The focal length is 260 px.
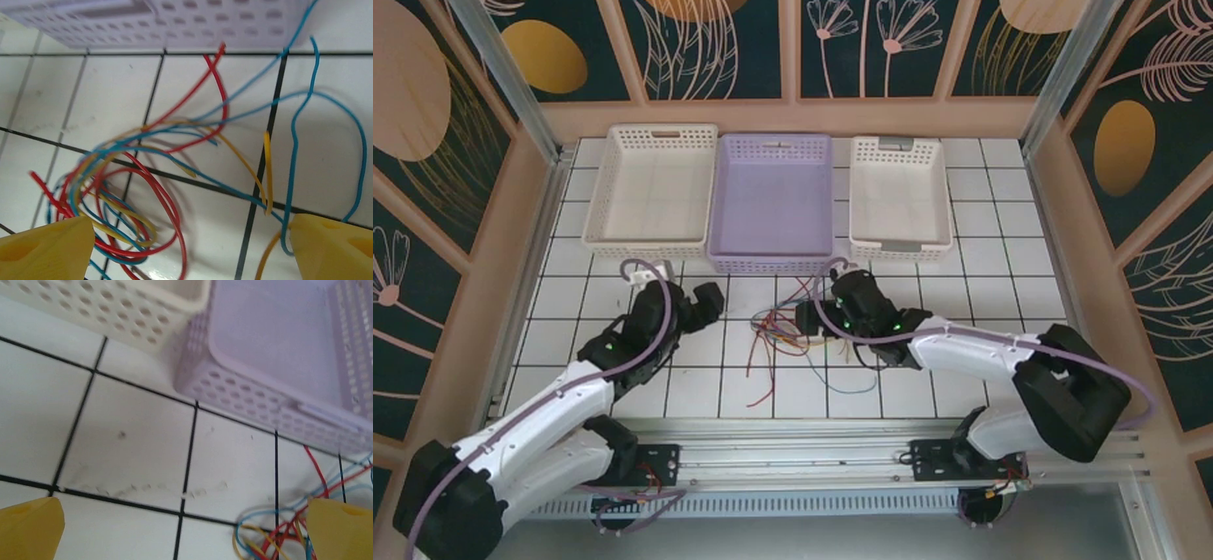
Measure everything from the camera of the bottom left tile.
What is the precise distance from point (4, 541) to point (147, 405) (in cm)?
17.1

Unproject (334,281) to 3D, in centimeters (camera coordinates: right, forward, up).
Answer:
(24.9, 42.9, 23.2)

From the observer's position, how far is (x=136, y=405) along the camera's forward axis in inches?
8.87

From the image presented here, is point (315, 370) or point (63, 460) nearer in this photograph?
point (63, 460)

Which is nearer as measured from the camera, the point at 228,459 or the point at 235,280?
the point at 228,459

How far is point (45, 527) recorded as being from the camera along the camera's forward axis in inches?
3.27

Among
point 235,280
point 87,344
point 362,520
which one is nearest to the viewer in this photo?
point 362,520

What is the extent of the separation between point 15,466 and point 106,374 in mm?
99

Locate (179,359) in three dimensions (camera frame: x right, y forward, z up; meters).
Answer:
(-0.007, 0.263, 0.063)

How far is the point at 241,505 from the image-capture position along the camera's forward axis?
0.236 metres

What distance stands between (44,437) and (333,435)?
268 mm

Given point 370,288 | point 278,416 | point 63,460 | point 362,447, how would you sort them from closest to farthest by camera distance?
point 63,460
point 278,416
point 362,447
point 370,288

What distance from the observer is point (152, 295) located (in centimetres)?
17.2

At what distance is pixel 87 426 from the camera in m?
0.201

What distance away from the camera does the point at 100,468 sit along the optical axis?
19.5 centimetres

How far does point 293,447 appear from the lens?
0.290 m

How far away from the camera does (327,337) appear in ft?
1.288

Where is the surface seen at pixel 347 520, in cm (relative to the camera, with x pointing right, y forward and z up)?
(4.6, 7.4, -2.9)

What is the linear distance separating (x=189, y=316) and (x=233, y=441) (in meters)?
0.128

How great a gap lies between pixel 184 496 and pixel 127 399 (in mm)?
96

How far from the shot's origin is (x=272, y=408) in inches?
9.24

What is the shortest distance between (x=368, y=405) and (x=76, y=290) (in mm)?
341

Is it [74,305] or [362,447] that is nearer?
[74,305]
